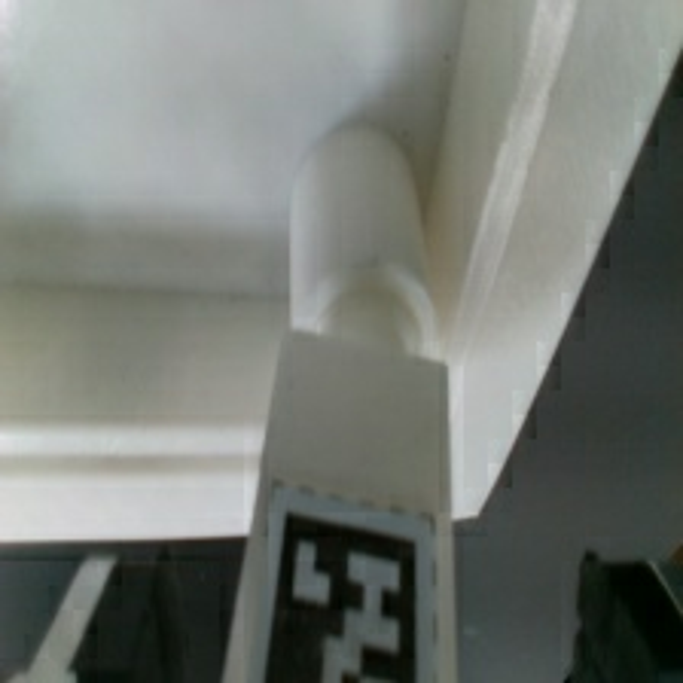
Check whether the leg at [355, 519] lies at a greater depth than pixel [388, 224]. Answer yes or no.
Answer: no
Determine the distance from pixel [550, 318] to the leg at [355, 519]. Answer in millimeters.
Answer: 61 mm
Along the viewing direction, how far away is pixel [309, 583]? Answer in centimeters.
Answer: 7.2 cm
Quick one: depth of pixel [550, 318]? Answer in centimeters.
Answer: 11.2 cm
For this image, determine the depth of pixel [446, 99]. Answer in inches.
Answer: 4.5 in
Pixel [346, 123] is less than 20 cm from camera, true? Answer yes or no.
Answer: yes
